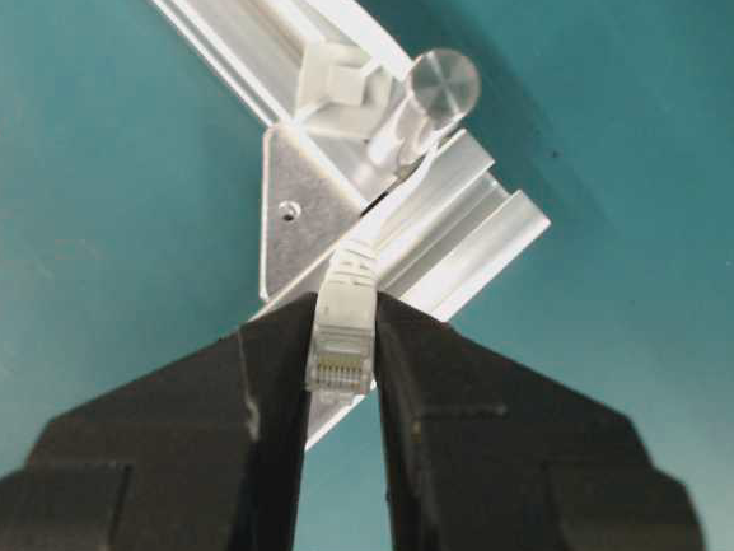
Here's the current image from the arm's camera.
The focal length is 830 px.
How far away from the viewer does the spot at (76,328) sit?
It's roughly 17.1 cm from the lens.
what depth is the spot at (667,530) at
The camera is 6.9 cm from the spot at (667,530).
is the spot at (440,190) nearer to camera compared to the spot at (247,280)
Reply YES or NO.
YES
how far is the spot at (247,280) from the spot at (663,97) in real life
Somewhere around 10.7 cm.
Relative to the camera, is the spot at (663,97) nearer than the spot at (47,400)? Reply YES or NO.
NO
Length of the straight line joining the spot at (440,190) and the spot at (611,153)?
Just about 6.8 cm.
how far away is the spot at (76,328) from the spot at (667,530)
Roughly 13.3 cm.
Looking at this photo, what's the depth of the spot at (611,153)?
It's about 19.7 cm away.
